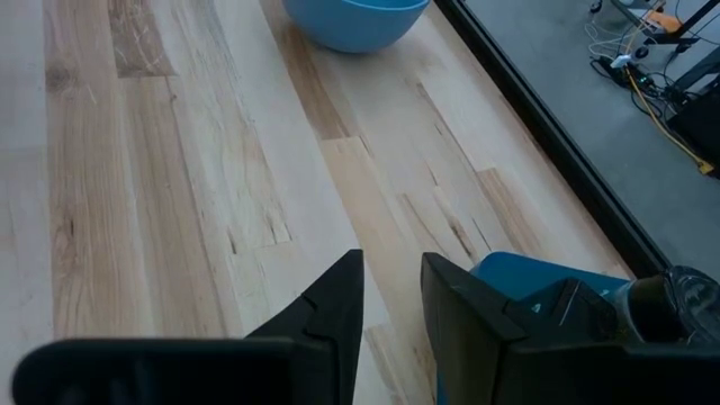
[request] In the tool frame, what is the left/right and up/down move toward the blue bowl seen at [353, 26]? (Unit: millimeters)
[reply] 17 millimeters left / 89 millimeters up
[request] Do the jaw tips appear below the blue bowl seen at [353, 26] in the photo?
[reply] yes
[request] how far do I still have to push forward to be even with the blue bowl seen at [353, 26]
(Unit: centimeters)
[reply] 24.4 centimeters
